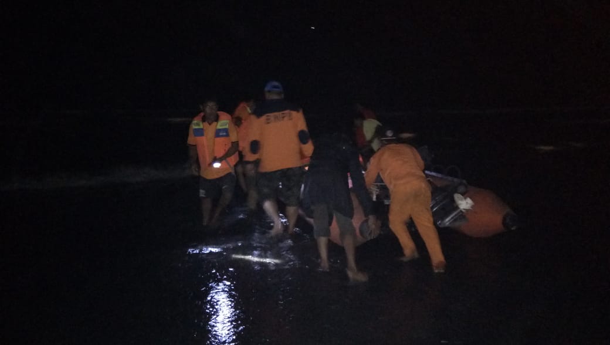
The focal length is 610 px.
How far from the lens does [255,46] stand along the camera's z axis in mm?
59438

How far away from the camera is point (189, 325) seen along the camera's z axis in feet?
16.2

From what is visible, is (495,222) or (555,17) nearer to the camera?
(495,222)

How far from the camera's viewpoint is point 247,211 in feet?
29.0

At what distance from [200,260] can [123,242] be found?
127 cm

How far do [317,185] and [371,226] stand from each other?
0.67m

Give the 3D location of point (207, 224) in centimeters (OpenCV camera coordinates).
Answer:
(-128, 68, 800)

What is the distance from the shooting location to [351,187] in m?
7.17

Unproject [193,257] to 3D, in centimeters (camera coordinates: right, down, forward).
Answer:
(-123, 94, 671)

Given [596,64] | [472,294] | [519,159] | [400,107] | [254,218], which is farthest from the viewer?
[596,64]

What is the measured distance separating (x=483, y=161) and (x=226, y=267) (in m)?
9.01

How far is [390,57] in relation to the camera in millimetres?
54844

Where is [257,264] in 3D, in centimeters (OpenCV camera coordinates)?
(-50, 97, 642)

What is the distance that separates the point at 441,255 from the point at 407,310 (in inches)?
42.5

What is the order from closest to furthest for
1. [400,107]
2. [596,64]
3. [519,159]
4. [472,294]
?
[472,294]
[519,159]
[400,107]
[596,64]

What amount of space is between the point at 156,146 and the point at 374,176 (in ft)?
42.4

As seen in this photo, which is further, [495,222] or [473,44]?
[473,44]

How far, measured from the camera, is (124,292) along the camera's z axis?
5656mm

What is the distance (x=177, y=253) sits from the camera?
6.88 metres

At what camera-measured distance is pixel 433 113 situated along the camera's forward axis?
3078 centimetres

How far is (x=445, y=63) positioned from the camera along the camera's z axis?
53312 mm

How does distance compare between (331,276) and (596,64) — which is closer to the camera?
(331,276)

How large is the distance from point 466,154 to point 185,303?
37.2 feet
